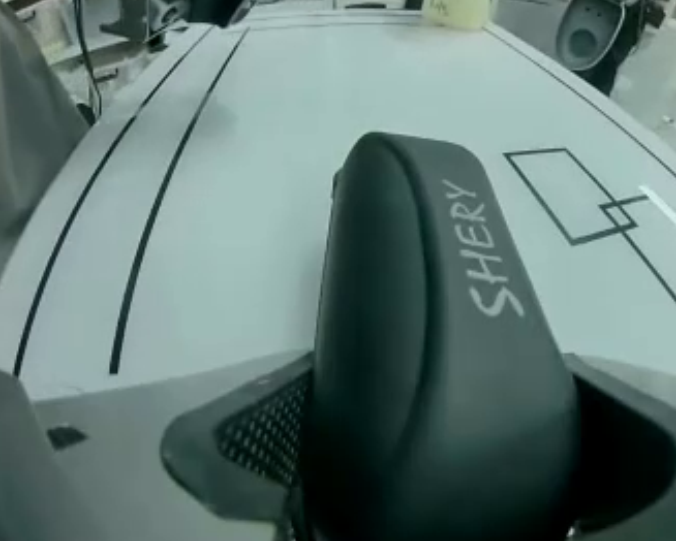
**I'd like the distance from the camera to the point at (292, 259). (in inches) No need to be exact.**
7 in

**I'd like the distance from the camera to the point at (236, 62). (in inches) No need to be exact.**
14 in

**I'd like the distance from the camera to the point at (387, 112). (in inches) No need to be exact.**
10 in

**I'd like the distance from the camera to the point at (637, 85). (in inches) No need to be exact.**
64 in

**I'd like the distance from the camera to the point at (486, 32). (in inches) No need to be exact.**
16 in

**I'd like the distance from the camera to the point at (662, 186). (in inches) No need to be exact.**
6 in

